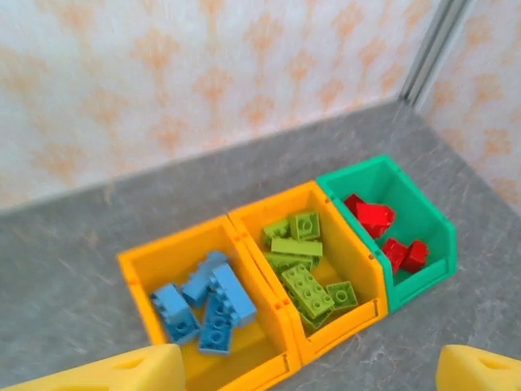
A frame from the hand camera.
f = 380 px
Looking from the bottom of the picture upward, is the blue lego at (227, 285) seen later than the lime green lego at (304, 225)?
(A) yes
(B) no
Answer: B
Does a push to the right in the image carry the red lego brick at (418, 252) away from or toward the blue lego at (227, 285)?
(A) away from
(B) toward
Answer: A
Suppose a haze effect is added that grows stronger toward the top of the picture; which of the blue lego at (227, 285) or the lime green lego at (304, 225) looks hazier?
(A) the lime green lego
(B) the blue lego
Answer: A
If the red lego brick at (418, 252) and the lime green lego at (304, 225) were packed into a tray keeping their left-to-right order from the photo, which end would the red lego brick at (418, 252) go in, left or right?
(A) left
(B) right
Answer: B
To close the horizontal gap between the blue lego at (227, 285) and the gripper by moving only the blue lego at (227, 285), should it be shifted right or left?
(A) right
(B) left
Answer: A
